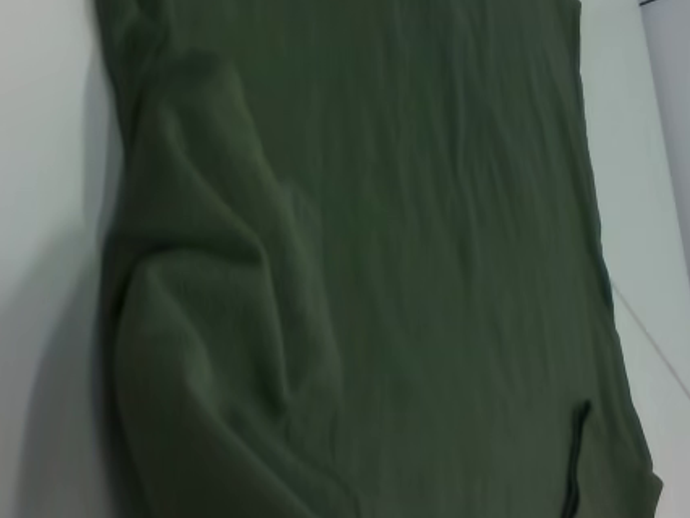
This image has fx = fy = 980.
Q1. Give me the depth of the surface at (464, 203).
A1. 0.472 m

Q2. Of the surface at (685, 107) and the surface at (183, 120), which sits deeper in the scene?
A2. The surface at (685, 107)

Q3. If I'm looking through this camera, how far away is the surface at (582, 165)?
A3. 0.709 m

Q4. In this image, which is closer: the surface at (214, 225) or the surface at (248, 5)?
A4. The surface at (214, 225)

Q5. Let me know the depth of the surface at (511, 86).
A5. 0.596 m

Q6. Any idea how far the surface at (183, 120) is from the surface at (511, 86)?
A6. 0.384 m

